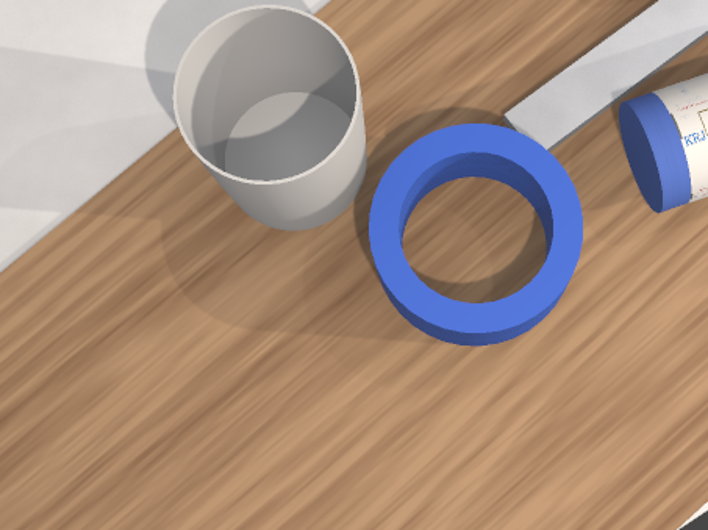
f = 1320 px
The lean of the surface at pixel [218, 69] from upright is 2 deg.
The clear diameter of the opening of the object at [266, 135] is 8.1cm.
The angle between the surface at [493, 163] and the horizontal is 90 deg.
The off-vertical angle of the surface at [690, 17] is 90 deg.
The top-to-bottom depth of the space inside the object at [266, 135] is 10.8cm.
